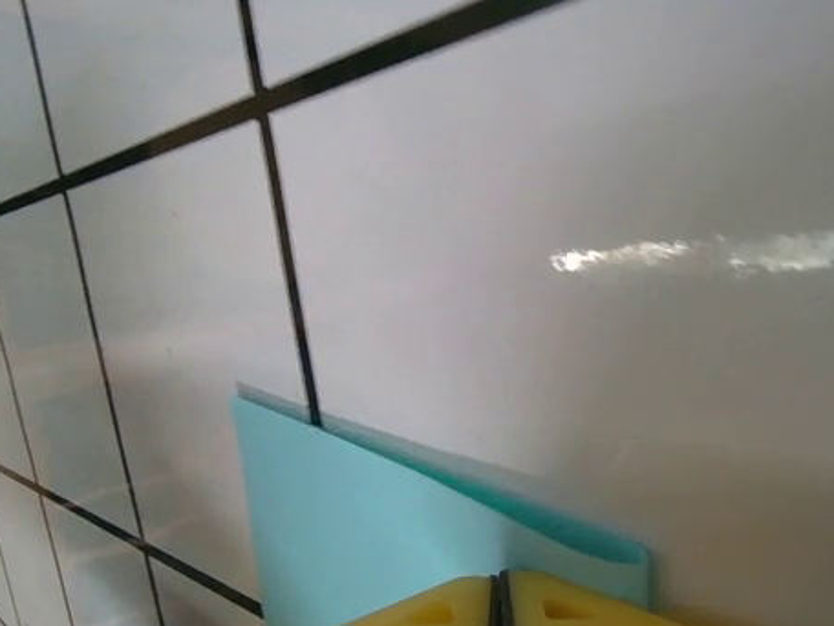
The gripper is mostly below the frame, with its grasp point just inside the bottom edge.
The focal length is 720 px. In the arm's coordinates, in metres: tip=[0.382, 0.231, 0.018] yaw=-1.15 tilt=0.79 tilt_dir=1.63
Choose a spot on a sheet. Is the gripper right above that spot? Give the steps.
Sheet: at (394, 511)
Spot straight below the gripper: (530, 593)
Offset right in the image: about -0.028 m
Offset up in the image: about 0.005 m
Image right, in the arm's axes = (cos(yaw), sin(yaw)) = (cos(-1.15), sin(-1.15)) = (0.408, -0.913)
Image up, in the arm's axes = (-sin(yaw), cos(yaw)) = (0.913, 0.408)
Move = offset right * image right + offset up * image up = -0.028 * (0.408, -0.913) + 0.005 * (0.913, 0.408) = (-0.007, 0.028) m
New position = tip + move = (0.382, 0.231) + (-0.007, 0.028) = (0.375, 0.259) m
Distance to move = sqrt((-0.007)^2 + 0.028^2) = 0.029 m
Lined up (within 0.02 m)? 0.029 >= 0.02, so no
